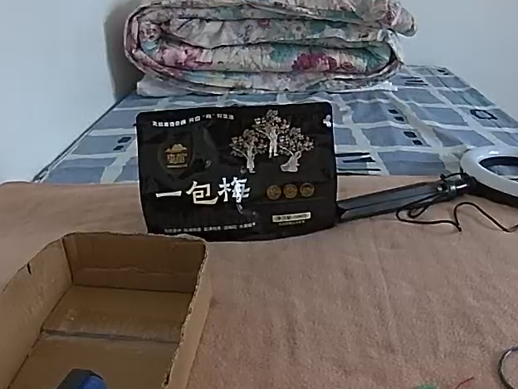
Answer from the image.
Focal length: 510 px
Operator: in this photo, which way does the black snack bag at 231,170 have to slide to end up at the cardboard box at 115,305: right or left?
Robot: left
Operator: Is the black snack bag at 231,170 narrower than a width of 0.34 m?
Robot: yes
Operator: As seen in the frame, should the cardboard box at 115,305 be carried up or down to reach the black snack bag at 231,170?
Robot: up
